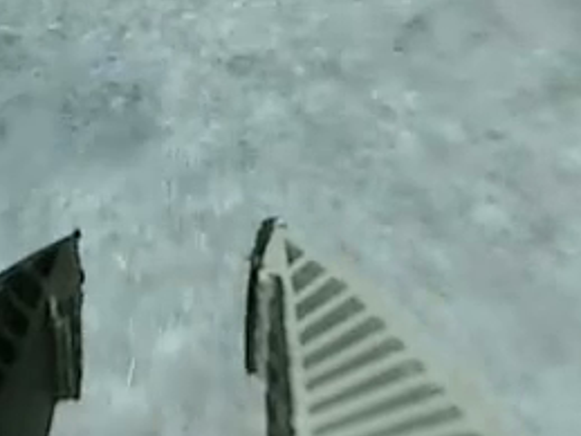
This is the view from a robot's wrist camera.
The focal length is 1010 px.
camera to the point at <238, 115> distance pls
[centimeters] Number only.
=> 15.1
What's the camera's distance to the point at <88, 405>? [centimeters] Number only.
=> 16.1
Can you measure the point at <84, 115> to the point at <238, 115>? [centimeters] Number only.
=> 2.3
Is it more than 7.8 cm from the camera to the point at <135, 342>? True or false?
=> true
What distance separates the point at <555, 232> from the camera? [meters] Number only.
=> 0.160
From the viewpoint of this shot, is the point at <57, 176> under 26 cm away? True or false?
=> true
